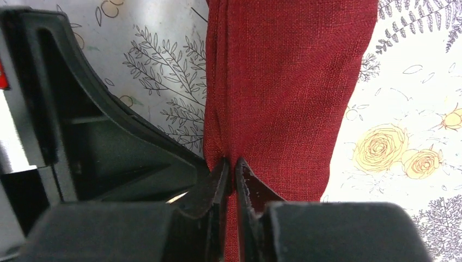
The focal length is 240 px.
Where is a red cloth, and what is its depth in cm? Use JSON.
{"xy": [286, 46], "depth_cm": 13.1}
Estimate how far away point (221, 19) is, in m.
0.125
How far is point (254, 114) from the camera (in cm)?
14.4
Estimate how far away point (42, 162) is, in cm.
8.6
